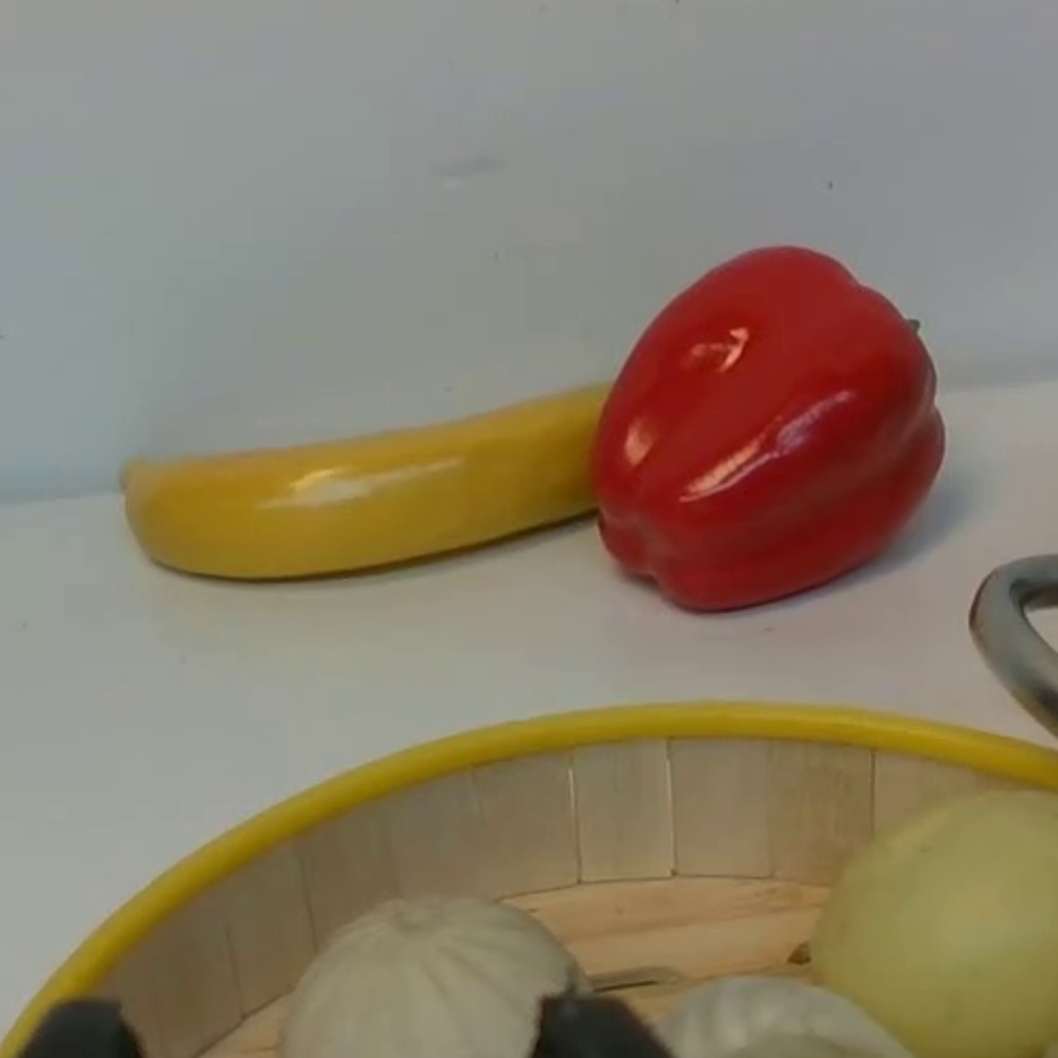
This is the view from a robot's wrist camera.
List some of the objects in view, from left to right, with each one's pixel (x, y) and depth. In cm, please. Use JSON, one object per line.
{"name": "yellow banana", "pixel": [418, 492], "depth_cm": 51.8}
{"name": "red bell pepper", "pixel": [775, 426], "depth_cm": 46.5}

